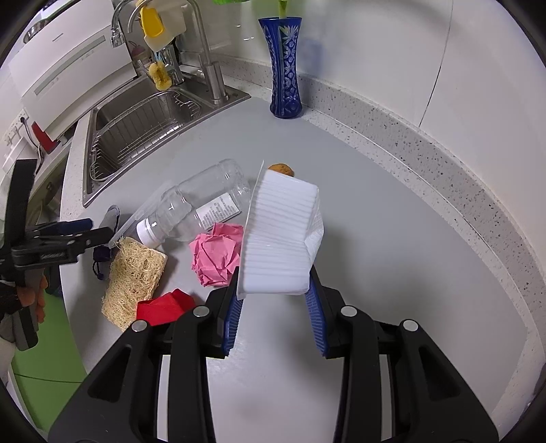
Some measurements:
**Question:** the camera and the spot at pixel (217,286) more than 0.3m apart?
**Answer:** No.

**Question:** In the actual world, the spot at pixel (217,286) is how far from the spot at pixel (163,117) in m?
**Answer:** 0.597m.

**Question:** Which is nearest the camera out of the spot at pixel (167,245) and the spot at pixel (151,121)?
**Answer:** The spot at pixel (167,245).

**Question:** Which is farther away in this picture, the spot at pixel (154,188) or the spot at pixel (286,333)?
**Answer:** The spot at pixel (154,188).

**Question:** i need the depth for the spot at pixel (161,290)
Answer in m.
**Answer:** 0.196m.

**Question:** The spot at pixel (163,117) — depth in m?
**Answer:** 0.540m.

